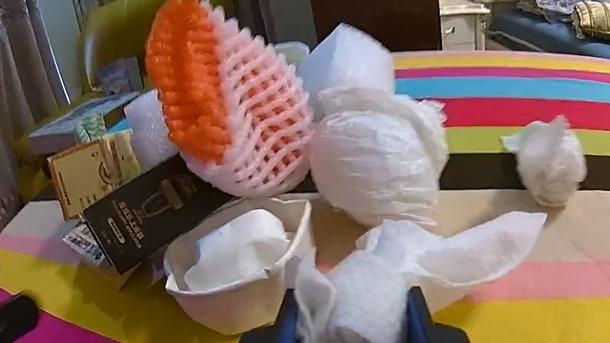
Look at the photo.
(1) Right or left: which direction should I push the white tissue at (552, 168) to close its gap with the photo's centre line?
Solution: Left.
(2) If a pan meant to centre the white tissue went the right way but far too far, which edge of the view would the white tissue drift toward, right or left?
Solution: Left.
